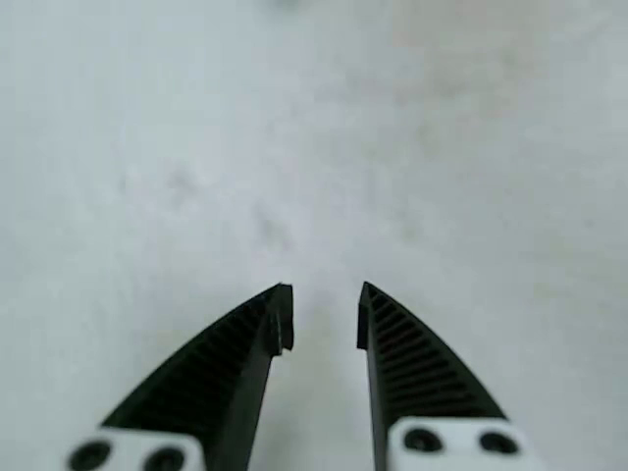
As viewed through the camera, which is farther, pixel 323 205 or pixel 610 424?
pixel 323 205

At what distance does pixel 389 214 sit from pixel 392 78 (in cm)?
5.8

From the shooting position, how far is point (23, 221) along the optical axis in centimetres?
23.7

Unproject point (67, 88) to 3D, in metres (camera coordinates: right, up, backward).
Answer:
(-0.138, 0.081, -0.248)

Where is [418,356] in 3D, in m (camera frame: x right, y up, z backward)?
(0.023, -0.027, -0.099)

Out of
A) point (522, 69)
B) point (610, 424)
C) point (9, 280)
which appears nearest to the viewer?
point (610, 424)

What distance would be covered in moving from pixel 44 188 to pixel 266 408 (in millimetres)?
169

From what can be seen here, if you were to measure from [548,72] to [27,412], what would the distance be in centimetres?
26.7

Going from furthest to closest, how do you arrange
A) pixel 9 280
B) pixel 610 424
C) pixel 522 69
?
pixel 9 280, pixel 522 69, pixel 610 424

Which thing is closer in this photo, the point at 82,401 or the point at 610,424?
the point at 610,424

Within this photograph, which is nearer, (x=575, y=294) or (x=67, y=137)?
(x=575, y=294)

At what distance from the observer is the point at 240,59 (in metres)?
0.212

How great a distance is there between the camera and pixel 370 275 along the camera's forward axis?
168mm

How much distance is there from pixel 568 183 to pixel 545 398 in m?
0.071

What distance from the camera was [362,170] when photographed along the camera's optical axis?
17.9 centimetres

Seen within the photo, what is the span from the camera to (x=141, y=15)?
0.242 meters

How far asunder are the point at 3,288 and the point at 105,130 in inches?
3.88

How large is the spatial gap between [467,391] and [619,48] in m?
0.142

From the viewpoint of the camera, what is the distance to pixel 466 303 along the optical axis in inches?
6.06

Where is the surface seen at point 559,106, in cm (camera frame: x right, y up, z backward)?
(8.7, 4.6, -15.8)

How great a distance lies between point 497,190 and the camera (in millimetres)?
159

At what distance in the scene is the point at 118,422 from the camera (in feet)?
0.261

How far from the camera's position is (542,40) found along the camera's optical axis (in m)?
0.166
